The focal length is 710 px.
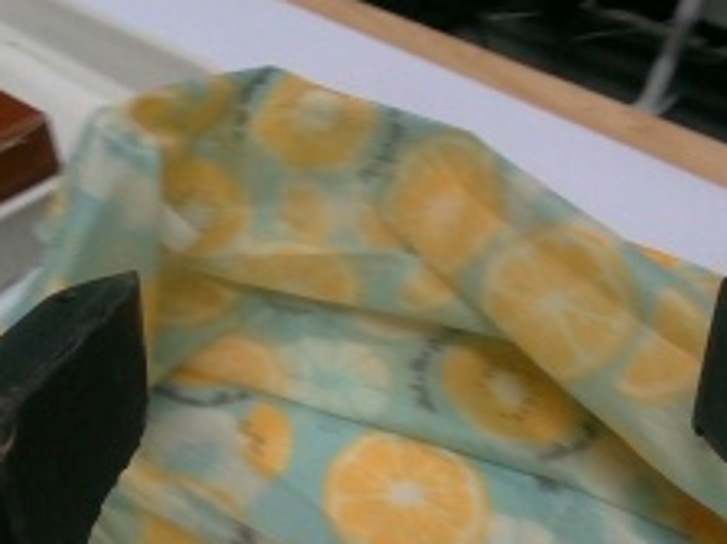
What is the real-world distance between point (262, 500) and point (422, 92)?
0.277 m

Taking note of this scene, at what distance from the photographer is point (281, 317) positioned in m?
0.268

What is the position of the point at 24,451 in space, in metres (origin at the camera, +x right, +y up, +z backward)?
(-0.031, -0.016, -0.063)

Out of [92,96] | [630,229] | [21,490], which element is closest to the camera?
[21,490]

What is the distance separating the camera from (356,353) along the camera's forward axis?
261 millimetres

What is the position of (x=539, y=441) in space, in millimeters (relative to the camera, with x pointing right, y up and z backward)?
(60, -58, -241)

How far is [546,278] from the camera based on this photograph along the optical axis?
0.735 feet

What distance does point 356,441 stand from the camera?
0.240 m

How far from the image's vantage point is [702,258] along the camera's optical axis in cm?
33.8

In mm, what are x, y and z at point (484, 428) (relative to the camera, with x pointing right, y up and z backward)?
(42, -54, -245)

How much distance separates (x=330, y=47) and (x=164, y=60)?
5.21 inches

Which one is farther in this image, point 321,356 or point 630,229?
point 630,229

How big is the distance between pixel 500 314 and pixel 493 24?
6.290 ft

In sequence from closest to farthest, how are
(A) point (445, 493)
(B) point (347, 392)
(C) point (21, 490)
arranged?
(C) point (21, 490), (A) point (445, 493), (B) point (347, 392)

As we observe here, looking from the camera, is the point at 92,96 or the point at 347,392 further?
the point at 92,96

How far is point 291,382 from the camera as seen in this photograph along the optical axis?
0.829ft

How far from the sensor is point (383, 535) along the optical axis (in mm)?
217

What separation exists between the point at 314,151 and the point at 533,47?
1.788 metres

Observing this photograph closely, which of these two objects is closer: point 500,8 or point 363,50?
point 363,50

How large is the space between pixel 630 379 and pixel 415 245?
0.089m

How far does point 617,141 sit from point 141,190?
297 mm

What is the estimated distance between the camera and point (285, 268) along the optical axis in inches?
10.16

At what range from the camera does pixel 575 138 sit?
0.404 meters
